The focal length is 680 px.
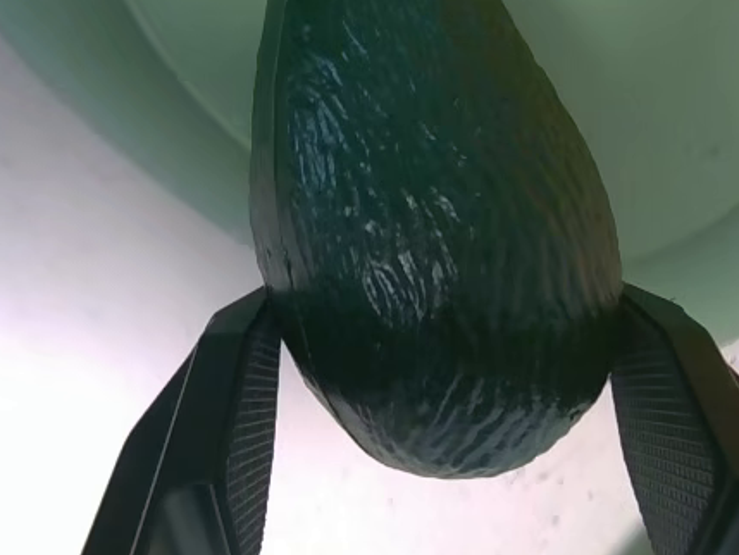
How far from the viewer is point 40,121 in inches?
5.62

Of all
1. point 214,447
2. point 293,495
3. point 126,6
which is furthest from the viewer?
point 293,495

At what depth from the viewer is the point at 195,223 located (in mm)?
152

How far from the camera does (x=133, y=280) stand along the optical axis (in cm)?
15.6

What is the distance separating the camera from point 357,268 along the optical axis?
0.099 m

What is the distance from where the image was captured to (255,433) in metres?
0.103

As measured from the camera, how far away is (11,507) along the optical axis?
175mm

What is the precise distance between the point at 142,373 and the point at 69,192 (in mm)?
46

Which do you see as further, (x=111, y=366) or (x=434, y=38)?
(x=111, y=366)

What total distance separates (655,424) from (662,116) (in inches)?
3.03

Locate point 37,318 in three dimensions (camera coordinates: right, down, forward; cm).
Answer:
(-7.7, 0.9, 15.8)

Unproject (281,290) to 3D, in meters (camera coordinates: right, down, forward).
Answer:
(-0.014, 0.002, 0.111)

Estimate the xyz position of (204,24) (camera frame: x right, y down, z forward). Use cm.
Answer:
(-3.3, -5.1, 13.7)

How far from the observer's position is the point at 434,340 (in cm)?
9.9

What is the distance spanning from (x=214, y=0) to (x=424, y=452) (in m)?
0.096

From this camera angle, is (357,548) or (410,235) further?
(357,548)

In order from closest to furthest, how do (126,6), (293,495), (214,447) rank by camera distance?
(214,447) < (126,6) < (293,495)

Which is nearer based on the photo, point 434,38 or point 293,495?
point 434,38

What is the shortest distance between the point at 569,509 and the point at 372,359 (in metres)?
0.112

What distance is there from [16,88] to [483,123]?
10.1cm

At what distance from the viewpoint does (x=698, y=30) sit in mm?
141

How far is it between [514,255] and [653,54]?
7.6cm

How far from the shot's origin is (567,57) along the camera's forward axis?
5.58 inches
